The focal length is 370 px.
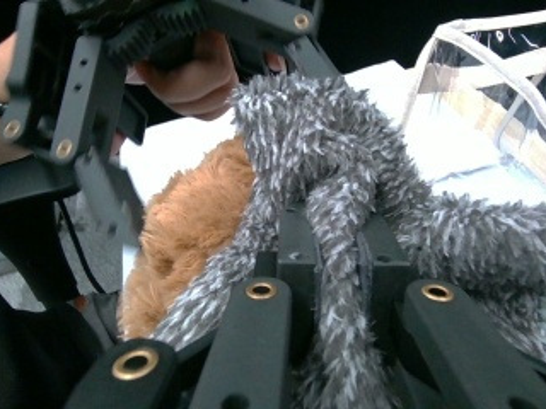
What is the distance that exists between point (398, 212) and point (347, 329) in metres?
0.043

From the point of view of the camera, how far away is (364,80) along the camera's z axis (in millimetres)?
645

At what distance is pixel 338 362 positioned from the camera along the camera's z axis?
0.227ft

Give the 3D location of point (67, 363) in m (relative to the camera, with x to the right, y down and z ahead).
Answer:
(-0.235, 0.183, 0.433)

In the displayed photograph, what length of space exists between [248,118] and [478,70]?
14.97 inches

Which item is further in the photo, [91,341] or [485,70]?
[91,341]

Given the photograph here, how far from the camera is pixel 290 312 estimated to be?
0.064 metres

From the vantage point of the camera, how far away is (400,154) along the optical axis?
111mm

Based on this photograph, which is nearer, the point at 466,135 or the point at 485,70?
the point at 485,70

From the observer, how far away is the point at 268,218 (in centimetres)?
10.1

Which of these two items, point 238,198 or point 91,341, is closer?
point 238,198

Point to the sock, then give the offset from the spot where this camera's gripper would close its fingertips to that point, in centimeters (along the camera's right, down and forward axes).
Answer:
[338, 256], offset (0.0, 0.5, -3.1)

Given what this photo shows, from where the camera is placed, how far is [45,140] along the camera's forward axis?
0.163m

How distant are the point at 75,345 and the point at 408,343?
0.504 m

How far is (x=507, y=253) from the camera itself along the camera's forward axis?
81 millimetres

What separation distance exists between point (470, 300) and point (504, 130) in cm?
45.6

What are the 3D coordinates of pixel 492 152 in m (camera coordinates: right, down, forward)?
(0.295, -0.070, 0.483)

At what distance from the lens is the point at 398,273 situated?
73 mm
